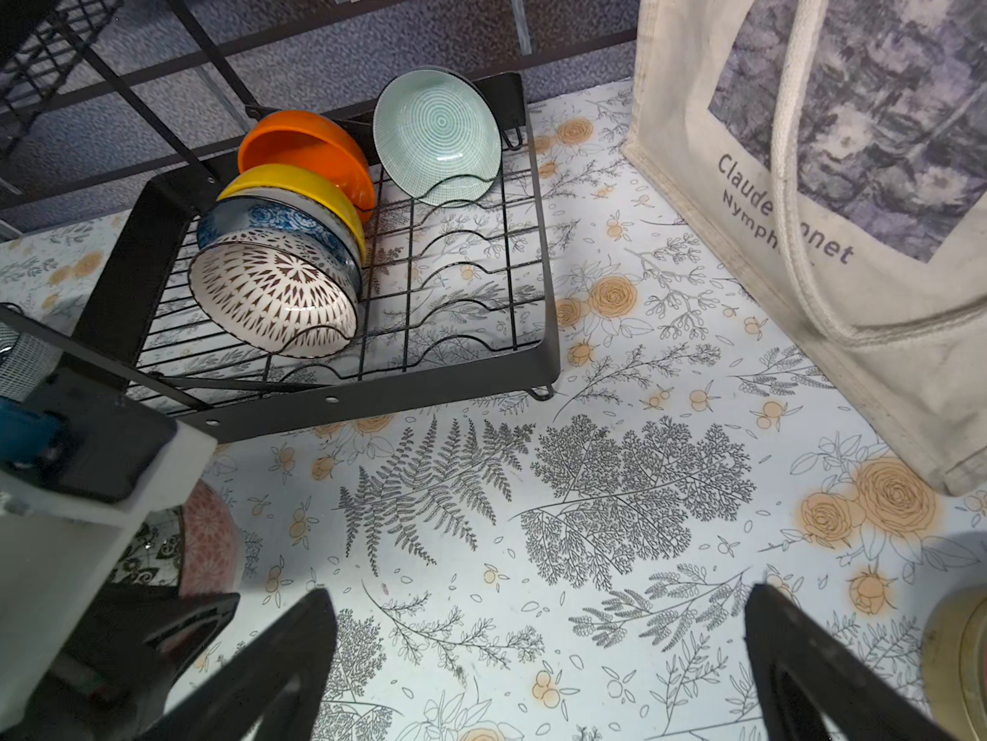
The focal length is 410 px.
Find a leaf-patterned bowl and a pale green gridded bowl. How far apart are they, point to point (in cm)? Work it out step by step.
Leaf-patterned bowl: pixel (269, 284), depth ~ 34.9 cm
Pale green gridded bowl: pixel (434, 119), depth ~ 38.1 cm
Difference in the image plane ~ 19.8 cm
Depth difference = 38.1 - 34.9 = 3.2 cm
Straight-line distance = sqrt(difference in the image plane**2 + depth difference**2) = sqrt(19.8**2 + 3.2**2) = 20.1 cm
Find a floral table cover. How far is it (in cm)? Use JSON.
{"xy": [537, 551], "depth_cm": 27.3}
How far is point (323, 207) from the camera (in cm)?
32.0
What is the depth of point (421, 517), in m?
0.30
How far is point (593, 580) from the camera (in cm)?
26.0
